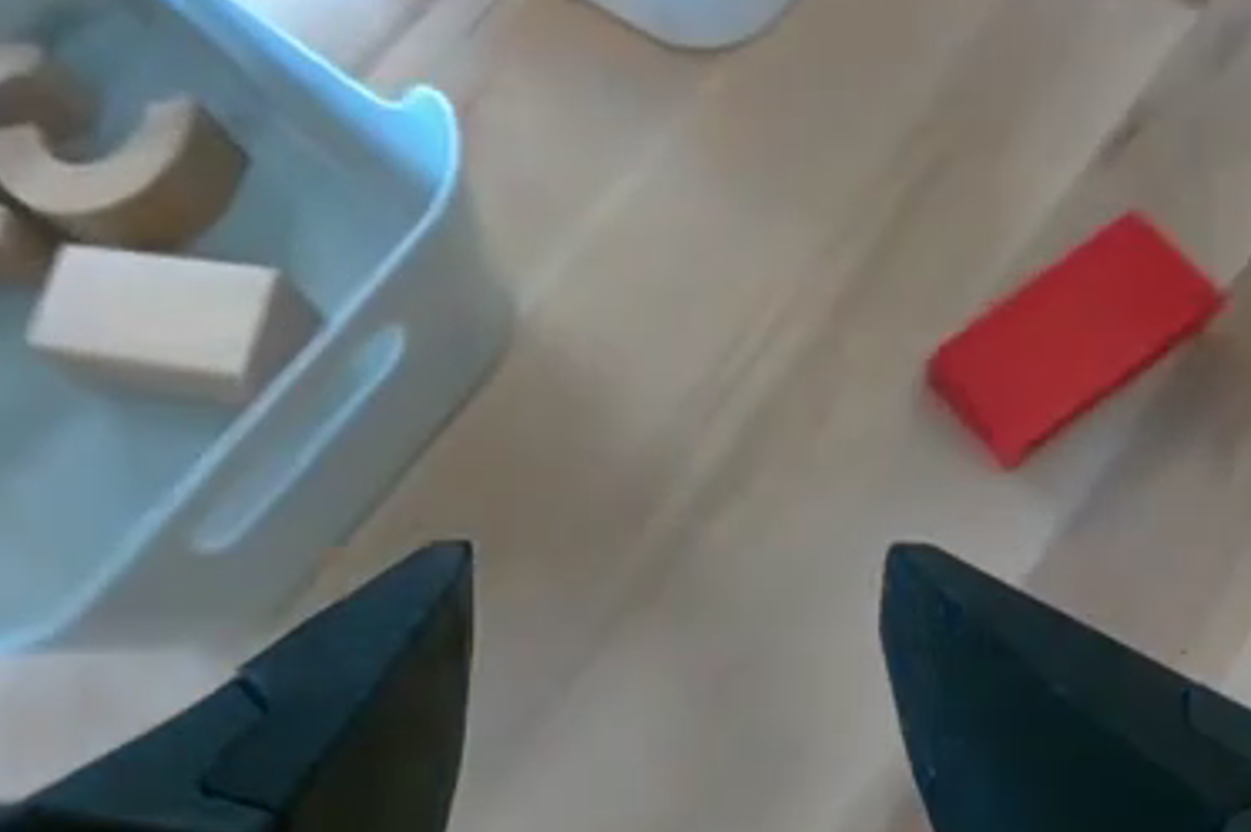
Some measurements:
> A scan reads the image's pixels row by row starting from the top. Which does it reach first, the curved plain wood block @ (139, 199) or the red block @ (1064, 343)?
The curved plain wood block
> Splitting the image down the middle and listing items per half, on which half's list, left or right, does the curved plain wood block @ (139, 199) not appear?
Right
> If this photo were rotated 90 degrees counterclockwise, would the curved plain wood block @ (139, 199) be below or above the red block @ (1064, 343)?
Below
